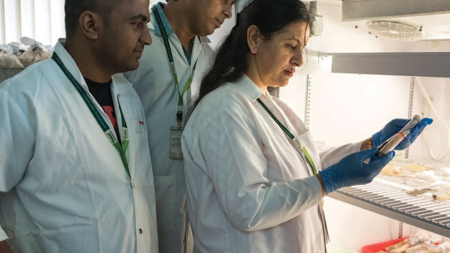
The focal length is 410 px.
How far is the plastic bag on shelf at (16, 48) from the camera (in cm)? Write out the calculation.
Opposite edges: (8, 43), (24, 52)
Real size ~ 10.9 cm
Size in the image = sqrt((24 - 8)**2 + (52 - 43)**2) = 18 px
Depth = focal length * real size / size in the image = 410 * 10.9 / 18 = 248.3 cm
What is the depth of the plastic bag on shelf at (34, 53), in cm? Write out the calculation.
Opposite edges: (17, 55), (50, 55)
Real size ~ 19.3 cm
Size in the image = 50 - 17 = 33 px
Depth = focal length * real size / size in the image = 410 * 19.3 / 33 = 239.8 cm
